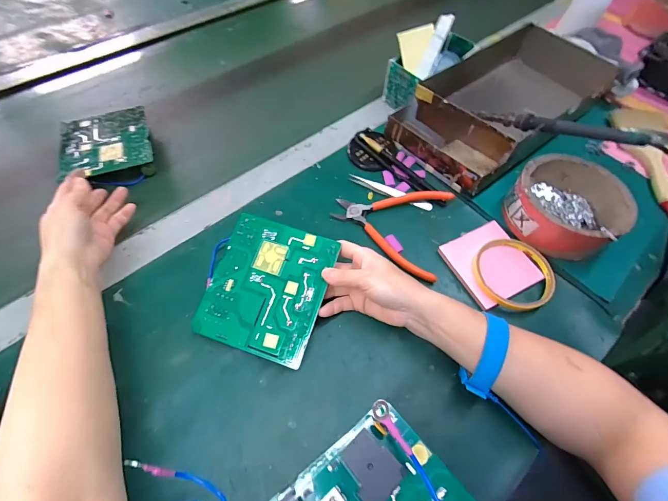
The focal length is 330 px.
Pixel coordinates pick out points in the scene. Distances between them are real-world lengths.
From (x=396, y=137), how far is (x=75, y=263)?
1.315ft

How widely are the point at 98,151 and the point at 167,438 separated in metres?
0.37

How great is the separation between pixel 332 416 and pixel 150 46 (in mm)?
715

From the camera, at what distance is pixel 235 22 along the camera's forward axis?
0.66m

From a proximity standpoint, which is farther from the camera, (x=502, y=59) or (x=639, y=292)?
(x=502, y=59)

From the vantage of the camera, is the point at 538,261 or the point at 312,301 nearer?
the point at 312,301

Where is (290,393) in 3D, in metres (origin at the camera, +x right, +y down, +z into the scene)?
(-0.041, 0.135, 0.311)

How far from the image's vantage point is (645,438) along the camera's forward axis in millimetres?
244

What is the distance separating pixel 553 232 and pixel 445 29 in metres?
0.35

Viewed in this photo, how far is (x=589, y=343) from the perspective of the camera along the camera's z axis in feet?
1.10

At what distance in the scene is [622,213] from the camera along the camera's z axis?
0.38 metres

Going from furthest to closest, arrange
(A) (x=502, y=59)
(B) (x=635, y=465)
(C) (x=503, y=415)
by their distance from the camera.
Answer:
(A) (x=502, y=59), (C) (x=503, y=415), (B) (x=635, y=465)

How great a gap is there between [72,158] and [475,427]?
56.5 centimetres

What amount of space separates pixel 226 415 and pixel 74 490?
0.11m

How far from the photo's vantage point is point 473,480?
0.28 m

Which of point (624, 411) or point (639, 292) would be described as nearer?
point (624, 411)

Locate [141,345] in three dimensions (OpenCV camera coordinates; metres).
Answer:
(-0.189, 0.094, 0.322)

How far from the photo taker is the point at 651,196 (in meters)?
0.44

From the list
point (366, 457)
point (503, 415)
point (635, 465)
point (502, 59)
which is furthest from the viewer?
point (502, 59)

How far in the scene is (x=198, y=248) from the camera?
38.0cm

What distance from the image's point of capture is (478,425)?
0.983 feet

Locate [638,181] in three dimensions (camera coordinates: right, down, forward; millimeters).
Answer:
(420, -94, 454)

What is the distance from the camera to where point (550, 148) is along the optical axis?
1.748 ft
